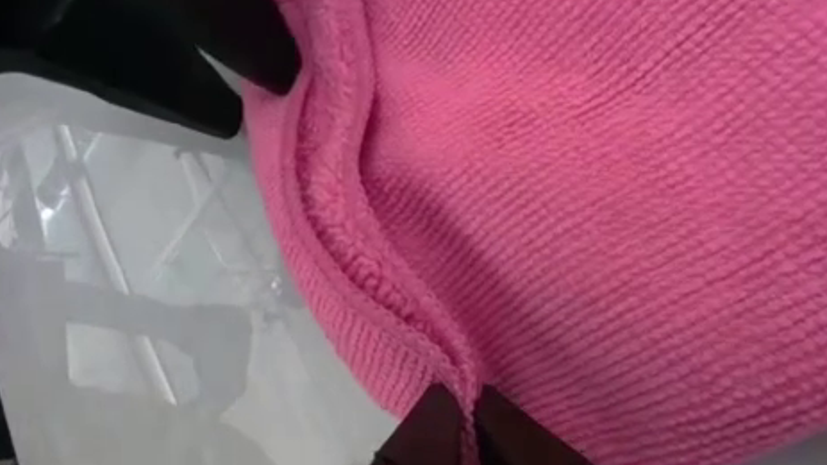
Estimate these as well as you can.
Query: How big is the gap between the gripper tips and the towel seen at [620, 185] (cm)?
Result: It measures 4.8 centimeters.
